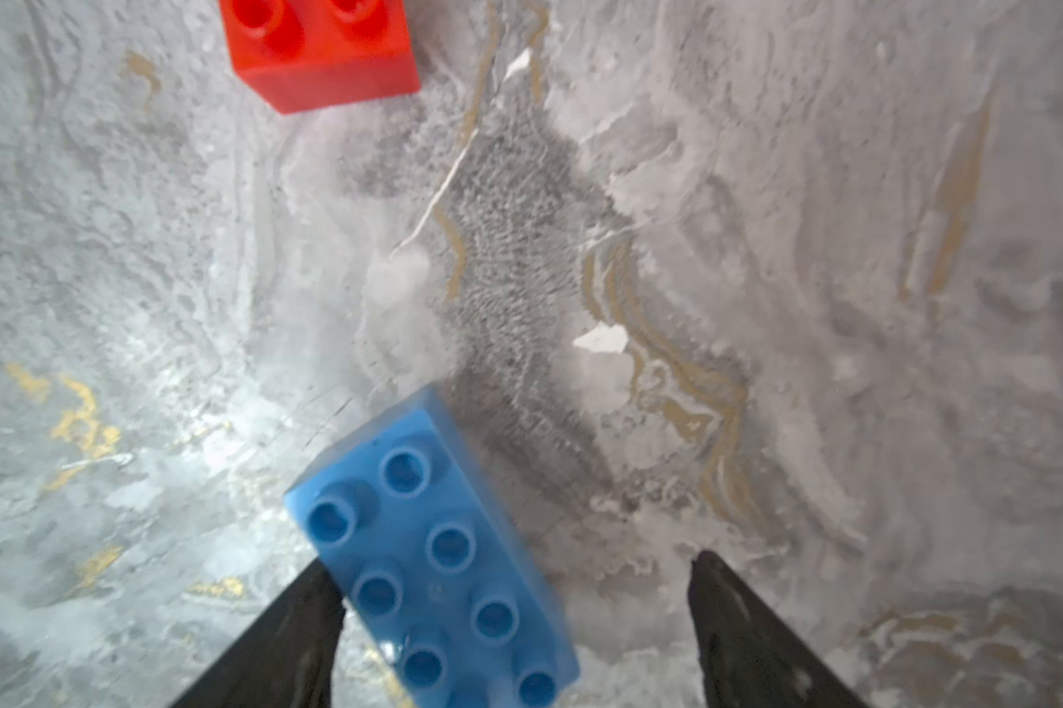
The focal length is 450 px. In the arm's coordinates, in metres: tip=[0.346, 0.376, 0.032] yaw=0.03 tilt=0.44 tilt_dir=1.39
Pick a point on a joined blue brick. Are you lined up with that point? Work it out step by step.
Joined blue brick: pixel (392, 504)
Where the gripper would land: (522, 581)
Gap right in the picture ≈ -0.023 m
Gap up in the picture ≈ 0.023 m
Picture right, in the arm's axes = (cos(yaw), sin(yaw)) = (cos(0.03), sin(0.03)) = (1.000, 0.030)
Picture up, in the arm's axes = (-sin(yaw), cos(yaw)) = (-0.030, 1.000)
Move = gap right × picture right + gap up × picture up = -0.023 × (1.000, 0.030) + 0.023 × (-0.030, 1.000) = (-0.024, 0.022) m
Goal = tip + move = (0.346, 0.376) + (-0.024, 0.022) = (0.322, 0.398) m
Length of the move = √((-0.024)² + 0.022²) = 0.033 m
Lined up (within 0.02 m)? 0.033 ≥ 0.02, so no
